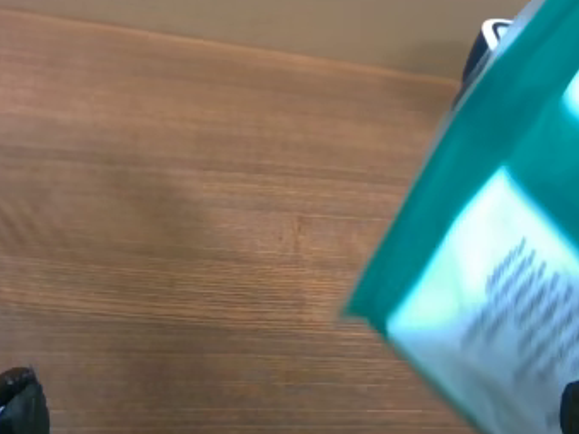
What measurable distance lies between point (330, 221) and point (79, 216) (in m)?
0.166

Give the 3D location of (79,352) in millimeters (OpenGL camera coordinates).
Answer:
(-103, -67, -279)

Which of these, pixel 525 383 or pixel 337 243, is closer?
pixel 525 383

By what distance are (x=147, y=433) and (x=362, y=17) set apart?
0.479 meters

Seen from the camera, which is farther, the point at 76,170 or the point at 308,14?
the point at 308,14

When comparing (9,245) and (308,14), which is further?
(308,14)

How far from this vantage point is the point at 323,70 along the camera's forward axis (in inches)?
23.14

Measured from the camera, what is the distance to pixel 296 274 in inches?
13.64

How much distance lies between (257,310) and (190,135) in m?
0.183

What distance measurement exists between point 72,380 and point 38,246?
0.096 m

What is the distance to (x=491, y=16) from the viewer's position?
59.4 centimetres

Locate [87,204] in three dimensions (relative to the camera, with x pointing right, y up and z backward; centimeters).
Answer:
(-12.9, 0.9, -36.2)

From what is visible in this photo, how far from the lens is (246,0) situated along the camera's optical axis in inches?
22.51

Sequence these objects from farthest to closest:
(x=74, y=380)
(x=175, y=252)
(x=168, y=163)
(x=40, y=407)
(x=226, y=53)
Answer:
(x=226, y=53), (x=168, y=163), (x=175, y=252), (x=74, y=380), (x=40, y=407)

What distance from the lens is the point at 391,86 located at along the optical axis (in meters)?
0.589

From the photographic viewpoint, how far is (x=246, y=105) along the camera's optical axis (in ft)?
1.636

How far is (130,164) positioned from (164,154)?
0.093 feet

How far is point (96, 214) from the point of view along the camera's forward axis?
0.356m

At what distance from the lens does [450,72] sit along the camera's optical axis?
2.087 feet

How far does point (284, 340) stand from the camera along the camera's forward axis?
1.001 feet

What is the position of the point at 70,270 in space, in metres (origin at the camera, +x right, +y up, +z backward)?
(-0.123, -0.030, -0.318)

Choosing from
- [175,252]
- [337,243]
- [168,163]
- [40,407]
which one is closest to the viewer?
[40,407]

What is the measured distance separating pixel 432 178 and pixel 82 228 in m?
0.269
